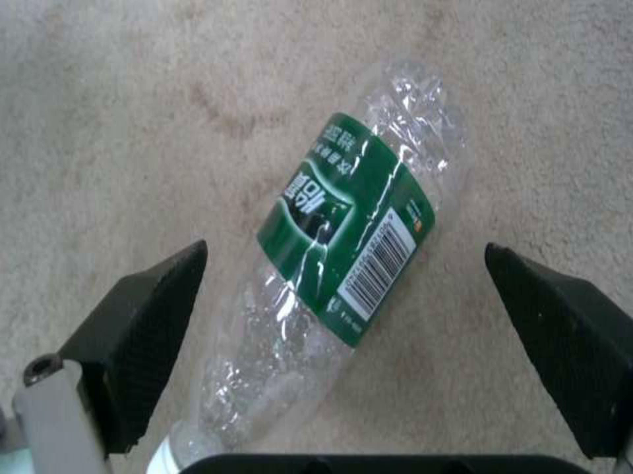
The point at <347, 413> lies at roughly 7 in from the camera.
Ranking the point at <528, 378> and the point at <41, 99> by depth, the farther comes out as the point at <41, 99>.
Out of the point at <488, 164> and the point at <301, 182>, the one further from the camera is the point at <488, 164>.
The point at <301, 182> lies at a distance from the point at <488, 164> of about 4 in.
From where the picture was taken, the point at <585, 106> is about 7 in away.
